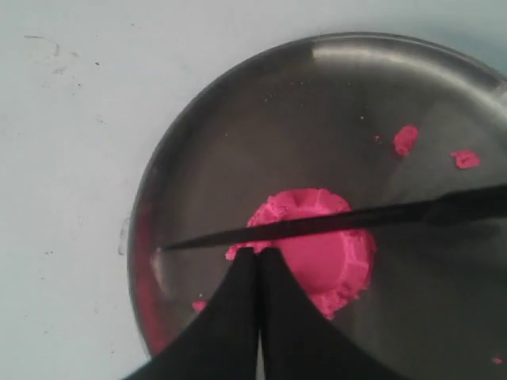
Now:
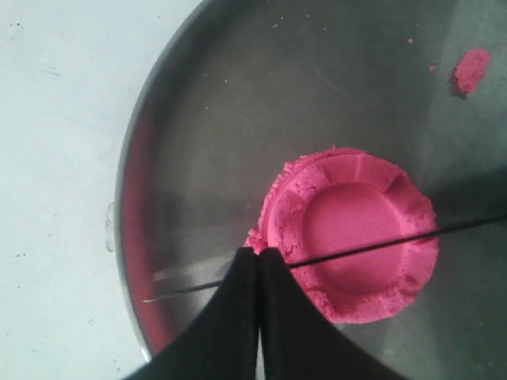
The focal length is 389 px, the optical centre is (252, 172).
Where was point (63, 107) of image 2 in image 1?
[103, 144]
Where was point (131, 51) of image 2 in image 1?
[159, 109]
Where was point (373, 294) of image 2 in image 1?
[317, 293]
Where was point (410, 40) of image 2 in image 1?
[362, 117]
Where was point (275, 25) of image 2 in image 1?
[265, 100]
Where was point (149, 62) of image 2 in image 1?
[171, 117]
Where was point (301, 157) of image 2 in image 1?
[276, 191]
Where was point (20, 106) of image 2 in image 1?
[71, 141]
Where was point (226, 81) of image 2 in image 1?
[226, 133]
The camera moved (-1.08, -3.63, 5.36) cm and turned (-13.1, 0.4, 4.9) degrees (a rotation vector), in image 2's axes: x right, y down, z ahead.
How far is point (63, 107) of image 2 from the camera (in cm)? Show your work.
In image 1: (103, 144)
Lens distortion: small
With the camera's turn undone = (103, 144) rotated by (13.1, -0.4, -4.9) degrees = (88, 65)
Shift in y = 65 - 107 = -42 px
Pixels from centre = 65 - 172 = -107 px
Depth = (focal length · move down - pixels from centre · move ahead) / shift = (389 · (-3.63) - (-107) · 5.36) / (-42) = (-1412.07 - (-573.52)) / (-42) = -838.55 / (-42) = 20.0 cm
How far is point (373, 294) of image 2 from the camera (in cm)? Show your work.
In image 1: (317, 293)
Lens distortion: small
With the camera's turn undone = (317, 293) rotated by (13.1, -0.4, -4.9) degrees = (318, 195)
Shift in y = 195 - 294 = -99 px
Pixels from centre = 195 - 172 = 23 px
Depth = (focal length · move down - pixels from centre · move ahead) / shift = (389 · (-3.63) - 23 · 5.36) / (-99) = (-1412.07 - 123.28) / (-99) = -1535.35 / (-99) = 15.5 cm
